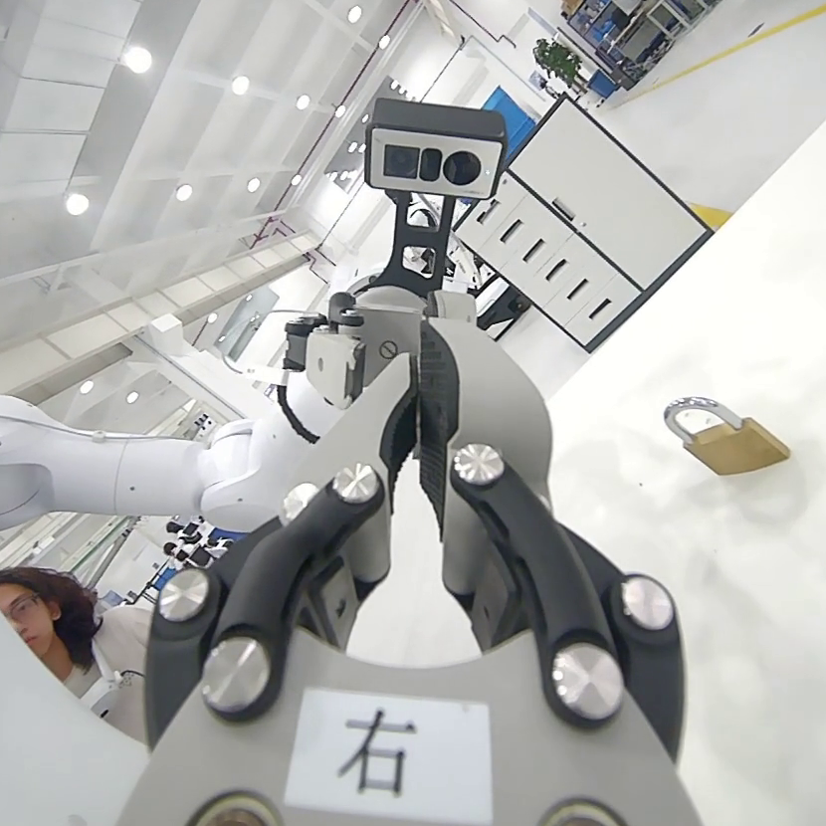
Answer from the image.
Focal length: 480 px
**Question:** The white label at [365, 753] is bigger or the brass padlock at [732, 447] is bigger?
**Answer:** the brass padlock

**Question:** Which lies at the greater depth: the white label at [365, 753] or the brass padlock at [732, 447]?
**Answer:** the brass padlock

